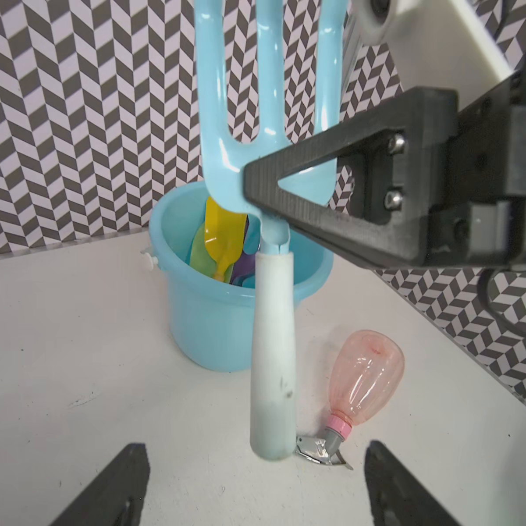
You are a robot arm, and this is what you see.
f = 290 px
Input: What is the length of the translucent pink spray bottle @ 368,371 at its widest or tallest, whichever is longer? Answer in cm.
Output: around 16.3 cm
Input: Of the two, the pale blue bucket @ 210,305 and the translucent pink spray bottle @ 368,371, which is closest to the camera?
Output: Pretty sure it's the pale blue bucket.
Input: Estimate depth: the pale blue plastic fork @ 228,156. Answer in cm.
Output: It's 13.8 cm away.
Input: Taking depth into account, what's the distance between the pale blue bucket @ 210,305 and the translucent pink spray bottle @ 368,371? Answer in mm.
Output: About 236 mm, straight-line.
